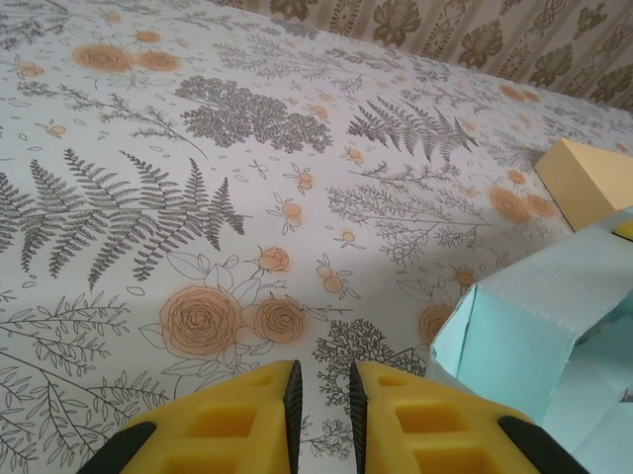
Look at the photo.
1. In this photo, does pixel (372, 414) lie less than 9 cm from the point the shot was taken from? (yes/no)
yes
2. Which has more distance from the camera: pixel (40, 284) or pixel (459, 121)?
pixel (459, 121)
3. camera distance: pixel (353, 16) less than pixel (250, 379)? (yes/no)
no
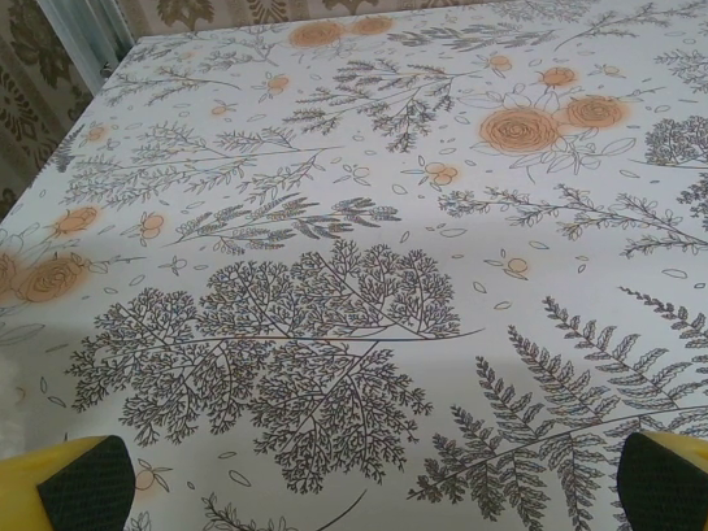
4. In this photo, does pixel (207, 282) lie less than 10 cm from the point the shot was taken from? (yes/no)
no
5. Which has more distance from the camera: pixel (365, 455) or pixel (279, 325)?
pixel (279, 325)
6. camera distance: pixel (468, 445) less than pixel (493, 243)? (yes/no)
yes
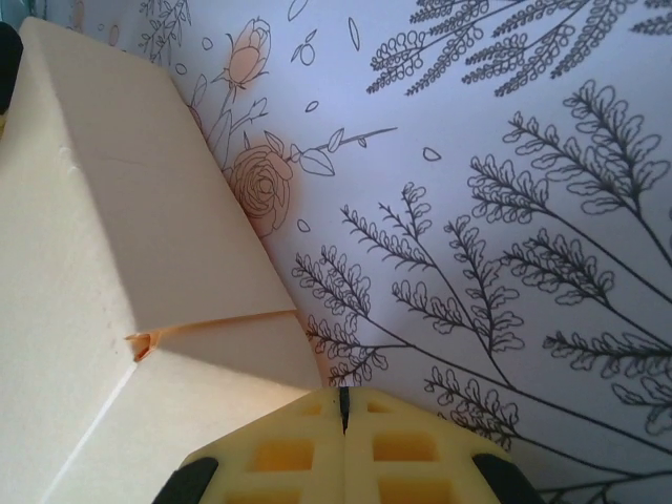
7. In this photo, does pixel (182, 60) lie less than 5.7 cm from the point the shot was taken from? (yes/no)
no
